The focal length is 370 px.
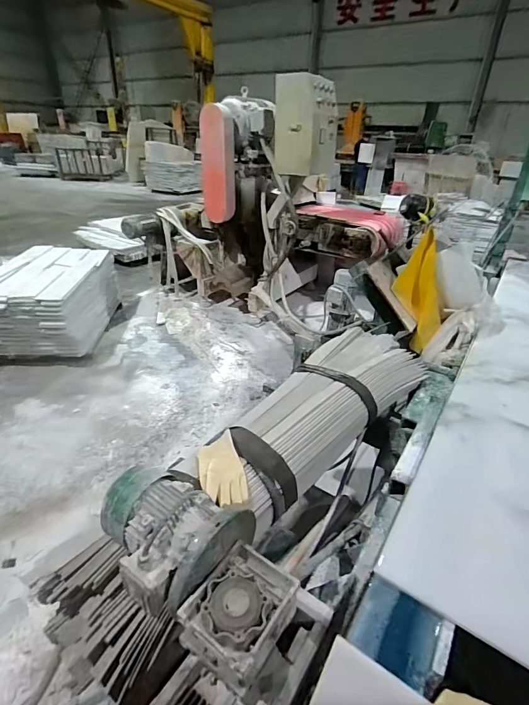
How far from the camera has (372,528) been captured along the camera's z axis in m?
0.898

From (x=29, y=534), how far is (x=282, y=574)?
53.61 inches

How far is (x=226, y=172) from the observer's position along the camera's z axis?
8.524ft

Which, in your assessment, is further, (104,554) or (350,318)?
(350,318)

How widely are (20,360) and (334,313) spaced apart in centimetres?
208.6

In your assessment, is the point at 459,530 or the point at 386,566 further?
the point at 386,566

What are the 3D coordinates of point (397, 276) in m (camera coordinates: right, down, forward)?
(0.524, -0.298, 1.471)

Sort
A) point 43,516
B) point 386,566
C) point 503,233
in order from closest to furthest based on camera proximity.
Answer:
point 386,566 < point 43,516 < point 503,233

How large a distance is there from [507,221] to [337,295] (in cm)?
101.0

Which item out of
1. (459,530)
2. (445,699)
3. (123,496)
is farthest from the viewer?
(459,530)

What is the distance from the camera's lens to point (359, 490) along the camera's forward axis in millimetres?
1601

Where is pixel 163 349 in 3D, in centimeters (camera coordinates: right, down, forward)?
(-72.3, -2.0, 267.5)

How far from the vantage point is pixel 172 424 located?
6.668 ft

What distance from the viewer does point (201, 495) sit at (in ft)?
2.243

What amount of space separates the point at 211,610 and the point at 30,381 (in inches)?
89.57

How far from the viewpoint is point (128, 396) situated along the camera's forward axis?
222.3 centimetres

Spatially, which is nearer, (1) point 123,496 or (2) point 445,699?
(2) point 445,699

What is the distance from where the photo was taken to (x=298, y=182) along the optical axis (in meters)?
2.609

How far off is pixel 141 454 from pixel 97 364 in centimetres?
89.3

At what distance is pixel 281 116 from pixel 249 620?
2642 millimetres

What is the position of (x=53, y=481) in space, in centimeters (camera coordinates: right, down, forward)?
(-95.9, 58.4, 169.7)

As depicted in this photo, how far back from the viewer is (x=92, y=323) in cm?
255.7

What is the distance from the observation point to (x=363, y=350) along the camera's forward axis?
1278 mm
